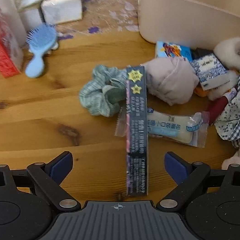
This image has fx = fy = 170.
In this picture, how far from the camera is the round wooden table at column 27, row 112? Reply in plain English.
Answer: Roughly 9.7 inches from the viewpoint.
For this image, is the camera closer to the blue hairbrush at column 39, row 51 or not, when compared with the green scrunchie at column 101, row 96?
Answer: No
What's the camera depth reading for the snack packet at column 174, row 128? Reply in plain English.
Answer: Somewhere near 8.6 inches.
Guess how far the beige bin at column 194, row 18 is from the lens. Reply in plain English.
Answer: 8.6 inches from the camera.
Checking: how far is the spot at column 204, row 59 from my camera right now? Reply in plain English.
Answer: I'd say 9.5 inches.
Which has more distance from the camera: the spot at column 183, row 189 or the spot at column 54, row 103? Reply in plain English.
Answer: That would be the spot at column 54, row 103.
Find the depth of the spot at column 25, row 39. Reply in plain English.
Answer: That's 12.1 inches.
